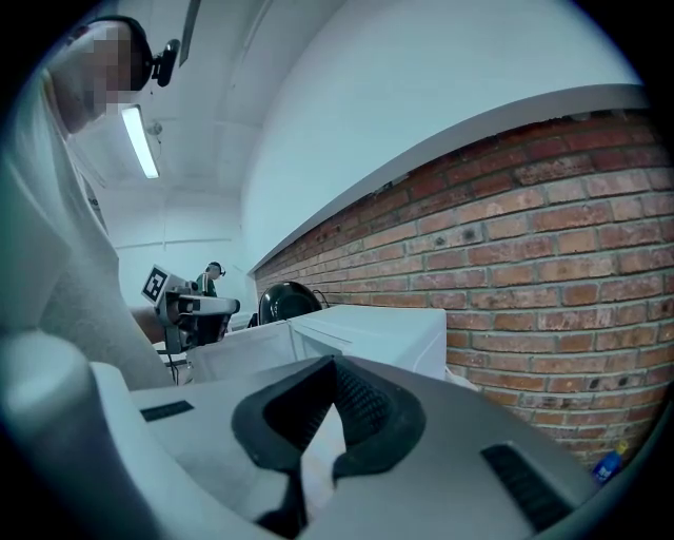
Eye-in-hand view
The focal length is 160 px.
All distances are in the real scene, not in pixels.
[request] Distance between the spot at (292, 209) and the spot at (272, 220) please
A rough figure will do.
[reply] The distance is about 0.4 m.
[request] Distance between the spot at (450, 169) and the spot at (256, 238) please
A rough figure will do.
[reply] The distance is about 1.8 m.
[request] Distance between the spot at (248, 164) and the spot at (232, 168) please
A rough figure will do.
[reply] The distance is about 0.3 m.
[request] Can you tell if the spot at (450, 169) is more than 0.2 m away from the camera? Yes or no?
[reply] yes
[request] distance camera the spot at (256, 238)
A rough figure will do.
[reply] I'd estimate 1.7 m.
